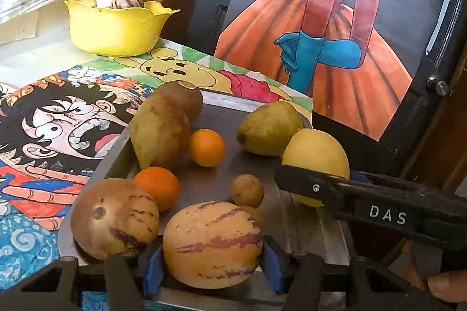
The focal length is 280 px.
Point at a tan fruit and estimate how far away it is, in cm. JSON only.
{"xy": [247, 191], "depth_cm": 20.5}
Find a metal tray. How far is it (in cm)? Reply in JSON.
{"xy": [299, 226], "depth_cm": 21.5}
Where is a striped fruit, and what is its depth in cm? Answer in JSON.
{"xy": [123, 0], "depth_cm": 34.0}
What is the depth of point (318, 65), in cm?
71.1
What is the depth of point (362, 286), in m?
0.070
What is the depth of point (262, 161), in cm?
27.7
